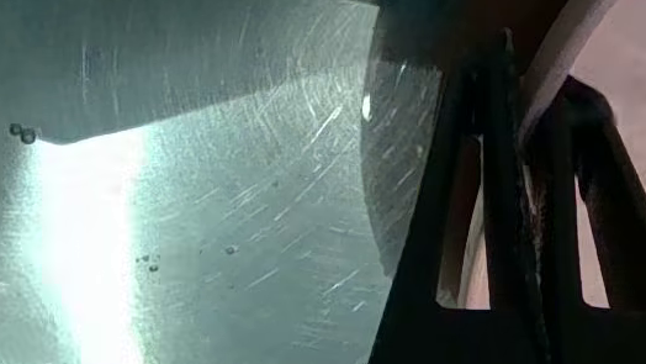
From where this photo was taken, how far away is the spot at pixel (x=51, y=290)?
Around 14.1 cm
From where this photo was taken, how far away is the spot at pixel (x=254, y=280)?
Around 15.3 cm
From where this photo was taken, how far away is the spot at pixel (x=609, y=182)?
Around 10.5 cm
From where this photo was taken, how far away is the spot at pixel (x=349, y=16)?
Around 12.5 cm
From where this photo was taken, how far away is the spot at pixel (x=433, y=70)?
Around 13.5 cm
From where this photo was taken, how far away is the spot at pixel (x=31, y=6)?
Around 11.1 cm
